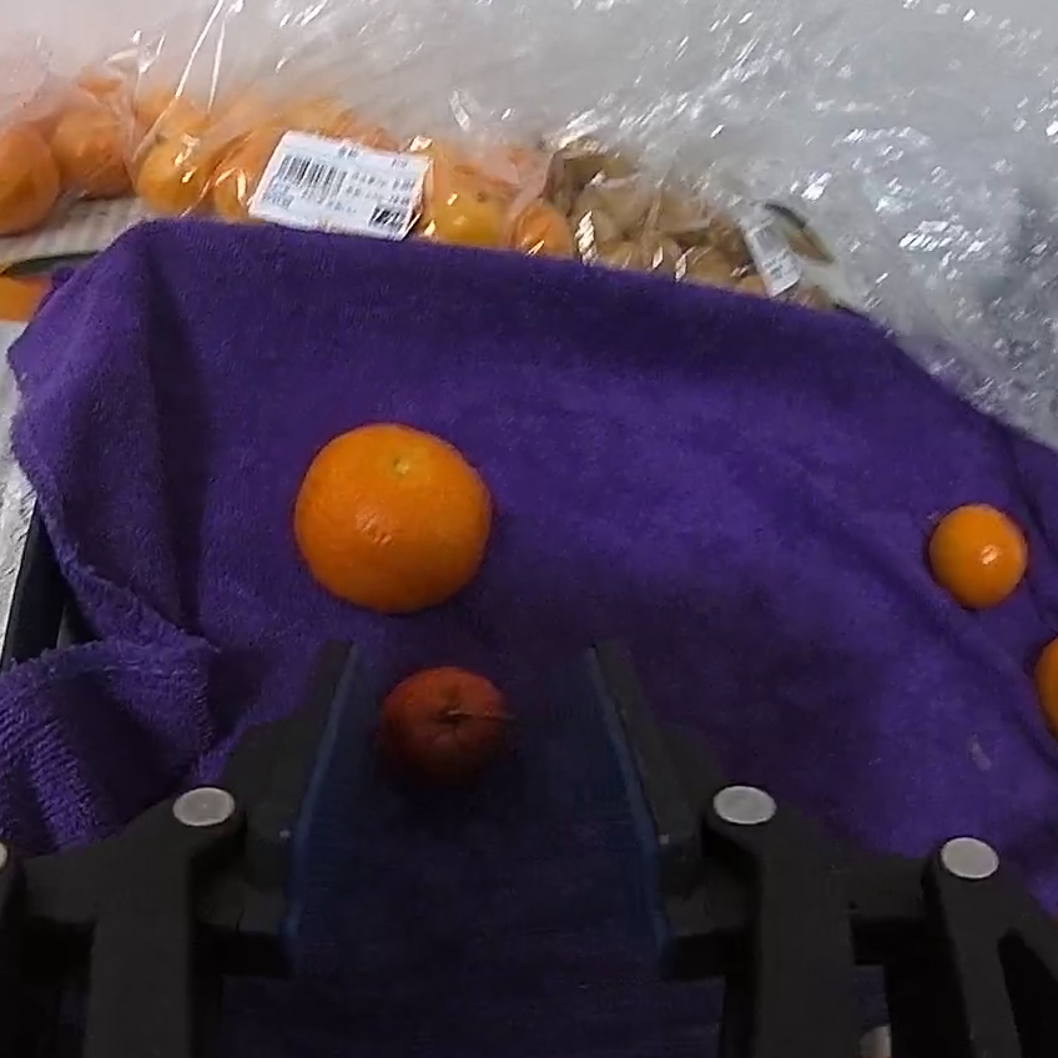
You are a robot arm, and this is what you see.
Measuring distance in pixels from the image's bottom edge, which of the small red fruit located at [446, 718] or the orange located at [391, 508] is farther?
The orange.
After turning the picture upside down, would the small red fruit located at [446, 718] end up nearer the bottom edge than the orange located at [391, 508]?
No.
